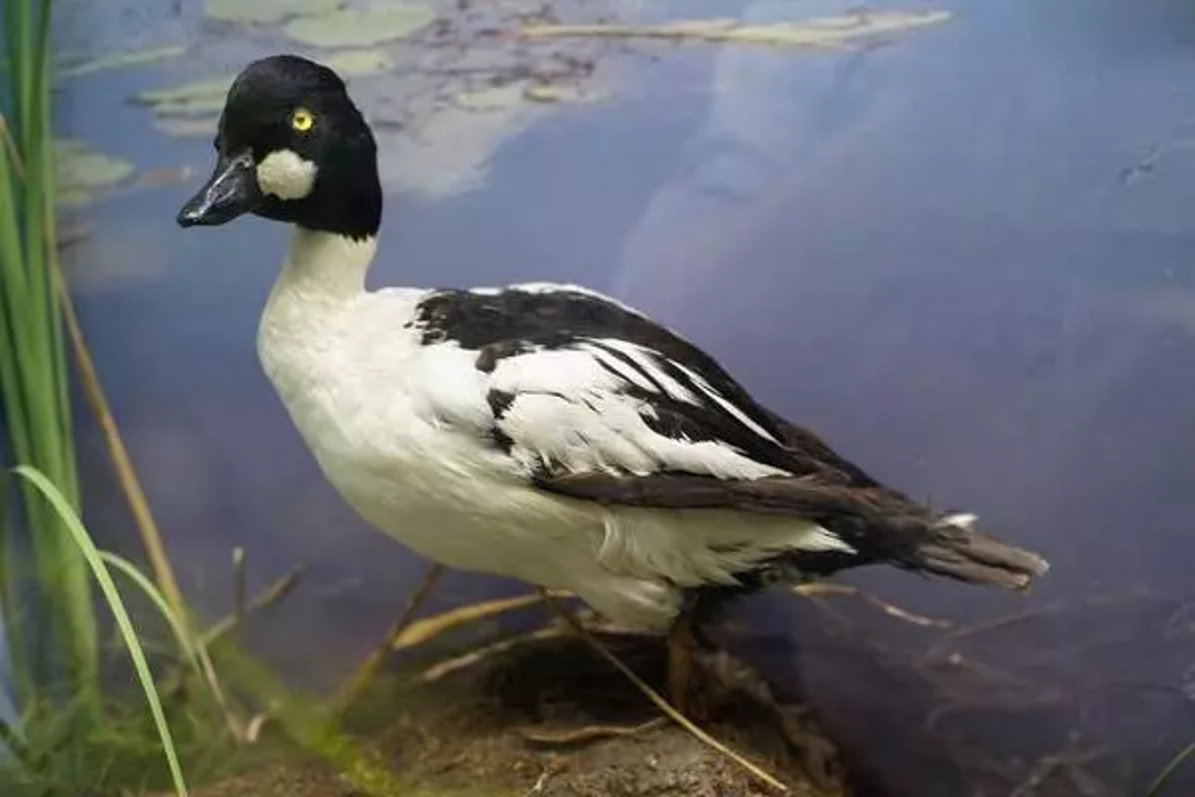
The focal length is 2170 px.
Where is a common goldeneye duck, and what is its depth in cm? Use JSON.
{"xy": [538, 409], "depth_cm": 97.3}
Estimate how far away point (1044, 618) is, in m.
1.113
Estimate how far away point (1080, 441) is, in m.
1.107
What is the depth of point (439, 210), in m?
1.147
